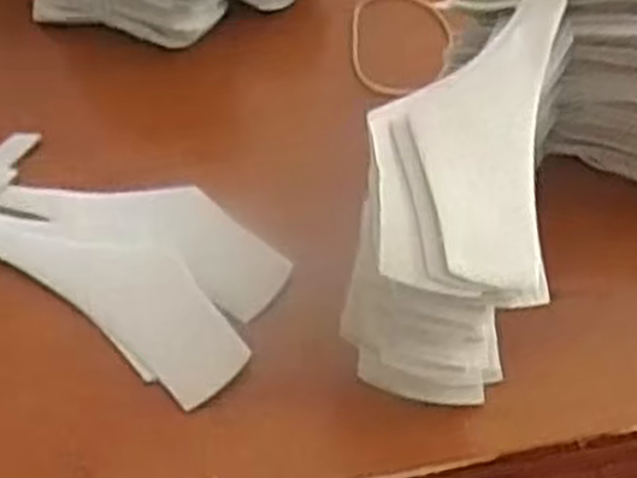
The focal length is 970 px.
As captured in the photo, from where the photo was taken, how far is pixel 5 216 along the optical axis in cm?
51.1

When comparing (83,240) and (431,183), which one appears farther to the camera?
(83,240)

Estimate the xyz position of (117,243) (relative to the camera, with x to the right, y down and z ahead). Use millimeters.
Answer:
(-102, 3, 499)

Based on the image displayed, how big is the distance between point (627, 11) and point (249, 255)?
8.86 inches

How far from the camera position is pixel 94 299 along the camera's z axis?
18.95 inches

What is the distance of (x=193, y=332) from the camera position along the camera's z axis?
0.465 metres

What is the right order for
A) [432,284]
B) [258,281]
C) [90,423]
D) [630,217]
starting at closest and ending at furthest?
[432,284]
[90,423]
[258,281]
[630,217]

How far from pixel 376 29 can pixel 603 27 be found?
168mm

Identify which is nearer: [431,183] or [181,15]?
[431,183]

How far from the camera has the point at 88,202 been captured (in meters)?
0.514

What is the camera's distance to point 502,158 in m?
0.401

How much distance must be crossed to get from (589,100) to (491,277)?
19.2cm

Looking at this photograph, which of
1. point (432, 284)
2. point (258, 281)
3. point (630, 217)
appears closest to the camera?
point (432, 284)

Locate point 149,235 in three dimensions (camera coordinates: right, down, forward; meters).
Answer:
(-0.086, -0.002, 0.499)

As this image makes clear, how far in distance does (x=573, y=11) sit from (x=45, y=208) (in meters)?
0.288

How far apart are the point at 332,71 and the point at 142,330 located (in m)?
0.246

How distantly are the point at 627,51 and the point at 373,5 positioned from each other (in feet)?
0.603

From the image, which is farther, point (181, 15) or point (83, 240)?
point (181, 15)

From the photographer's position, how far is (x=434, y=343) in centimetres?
40.7

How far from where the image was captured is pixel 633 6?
1.569 ft

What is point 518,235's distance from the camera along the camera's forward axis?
1.256ft

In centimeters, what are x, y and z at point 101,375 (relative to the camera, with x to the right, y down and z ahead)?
(-10.2, 6.4, 45.7)

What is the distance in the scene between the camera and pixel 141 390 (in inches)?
17.84
